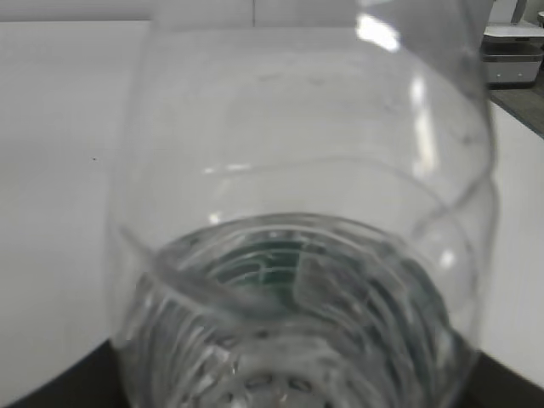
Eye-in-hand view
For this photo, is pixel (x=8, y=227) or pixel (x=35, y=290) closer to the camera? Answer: Pixel (x=35, y=290) is closer to the camera.
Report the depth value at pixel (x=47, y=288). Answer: That's 17.9 cm.
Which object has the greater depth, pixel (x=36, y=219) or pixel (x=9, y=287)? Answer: Pixel (x=36, y=219), by depth.
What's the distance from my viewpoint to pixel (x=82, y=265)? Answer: About 19.0 cm from the camera.
